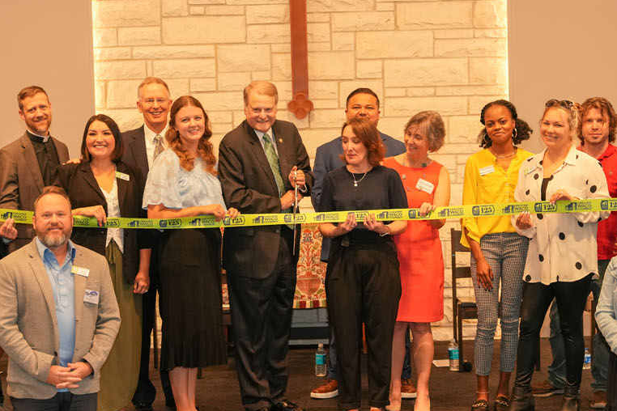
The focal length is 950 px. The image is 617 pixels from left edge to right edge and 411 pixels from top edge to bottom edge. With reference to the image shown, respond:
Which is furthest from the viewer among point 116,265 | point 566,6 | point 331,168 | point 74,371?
point 566,6

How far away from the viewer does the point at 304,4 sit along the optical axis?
7.02 metres

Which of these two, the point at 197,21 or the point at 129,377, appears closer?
the point at 129,377

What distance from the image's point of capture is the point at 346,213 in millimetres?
4733

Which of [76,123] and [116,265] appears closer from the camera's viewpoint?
[116,265]

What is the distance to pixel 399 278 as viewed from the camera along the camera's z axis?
4802 millimetres

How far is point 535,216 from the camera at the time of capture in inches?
187

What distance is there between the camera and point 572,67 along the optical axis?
23.0ft

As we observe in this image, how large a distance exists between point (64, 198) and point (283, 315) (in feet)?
4.72

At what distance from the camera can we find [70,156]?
7.01 meters

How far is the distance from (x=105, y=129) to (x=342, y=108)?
2.74 metres

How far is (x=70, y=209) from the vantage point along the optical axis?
14.2 ft

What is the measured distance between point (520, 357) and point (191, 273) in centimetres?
174

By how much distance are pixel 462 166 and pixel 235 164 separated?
8.84 ft

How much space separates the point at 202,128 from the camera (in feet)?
15.5

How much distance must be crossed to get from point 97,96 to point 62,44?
0.46m

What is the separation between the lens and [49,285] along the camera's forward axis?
4007 millimetres

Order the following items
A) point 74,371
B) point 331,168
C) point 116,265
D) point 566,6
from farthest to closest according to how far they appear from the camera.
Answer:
point 566,6
point 331,168
point 116,265
point 74,371

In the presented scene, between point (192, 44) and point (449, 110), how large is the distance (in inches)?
78.4

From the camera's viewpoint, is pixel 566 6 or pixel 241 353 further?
pixel 566 6

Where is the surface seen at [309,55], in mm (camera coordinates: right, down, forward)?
(9, -1130, 7121)

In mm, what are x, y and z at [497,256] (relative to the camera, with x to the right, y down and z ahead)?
(983, 267, 4917)

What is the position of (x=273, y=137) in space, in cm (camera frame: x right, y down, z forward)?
(-19, -36, 509)
